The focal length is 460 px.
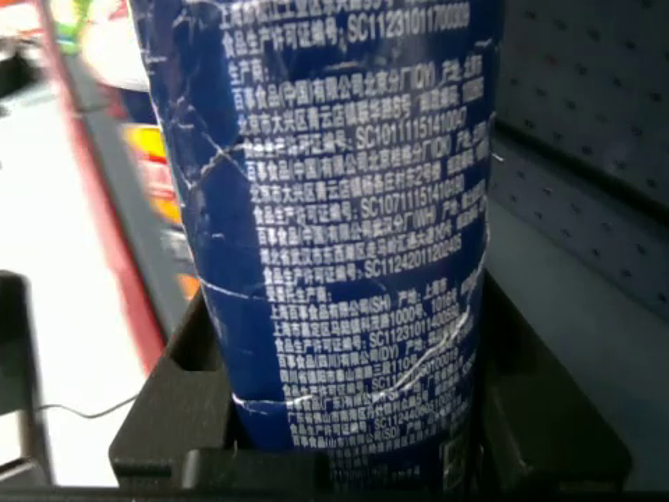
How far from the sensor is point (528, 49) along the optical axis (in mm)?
343

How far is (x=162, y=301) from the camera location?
34.6 cm

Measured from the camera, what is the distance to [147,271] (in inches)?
14.60

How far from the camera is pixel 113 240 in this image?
0.394 metres

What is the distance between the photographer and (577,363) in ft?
1.027

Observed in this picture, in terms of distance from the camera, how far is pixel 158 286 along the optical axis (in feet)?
1.177

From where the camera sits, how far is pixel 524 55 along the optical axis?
1.144ft

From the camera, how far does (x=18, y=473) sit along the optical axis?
0.385m

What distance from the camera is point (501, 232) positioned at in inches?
15.89
